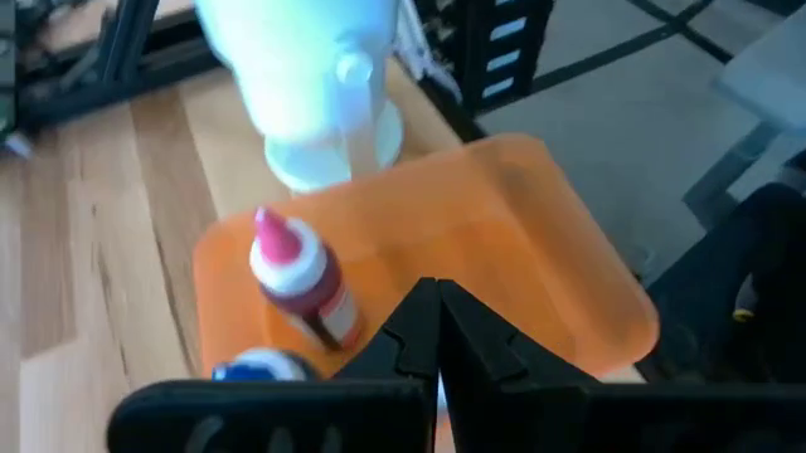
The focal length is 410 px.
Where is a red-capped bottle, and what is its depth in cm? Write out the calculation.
Location: (292, 262)
Edges: (277, 305), (331, 251)
Apparent size = sqrt((331 - 277)^2 + (305 - 251)^2) = 76 px
Actual size: about 3.0 cm
Distance = focal length * actual size / apparent size = 410 * 3.0 / 76 = 16.2 cm
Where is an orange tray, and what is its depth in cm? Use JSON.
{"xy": [471, 215], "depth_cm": 26.5}
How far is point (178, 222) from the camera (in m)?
0.280
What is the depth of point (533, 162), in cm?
21.7
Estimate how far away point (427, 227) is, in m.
0.261
